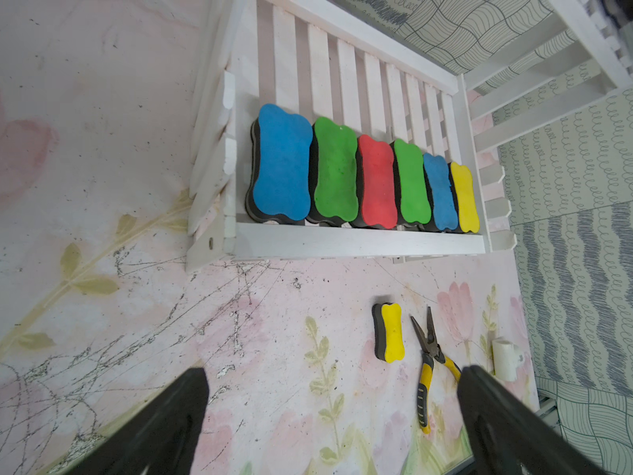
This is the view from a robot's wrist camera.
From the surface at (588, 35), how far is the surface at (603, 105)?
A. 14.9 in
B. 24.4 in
B
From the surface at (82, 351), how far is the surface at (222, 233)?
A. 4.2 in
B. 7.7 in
B
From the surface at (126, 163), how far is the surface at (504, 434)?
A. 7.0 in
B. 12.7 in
B
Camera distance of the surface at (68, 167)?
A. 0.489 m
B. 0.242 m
B
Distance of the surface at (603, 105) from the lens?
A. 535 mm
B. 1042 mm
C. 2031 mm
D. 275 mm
A
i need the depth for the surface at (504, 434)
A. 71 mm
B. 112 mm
A
